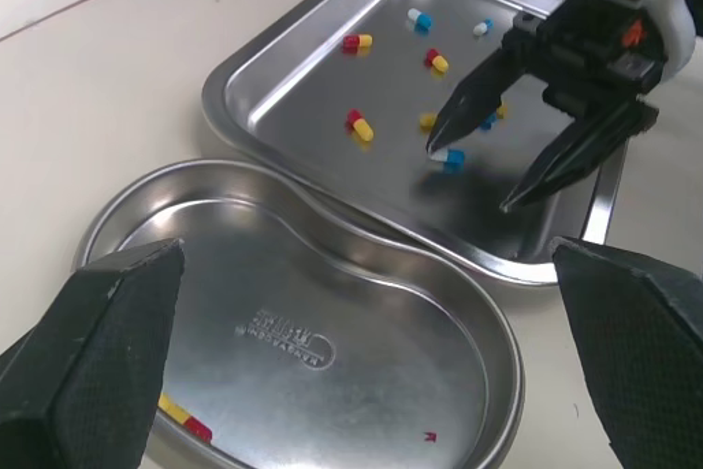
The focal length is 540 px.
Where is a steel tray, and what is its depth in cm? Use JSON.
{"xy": [331, 343], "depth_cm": 21.6}
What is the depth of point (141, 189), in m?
0.23
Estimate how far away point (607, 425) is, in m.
0.08
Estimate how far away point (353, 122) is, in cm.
30.0
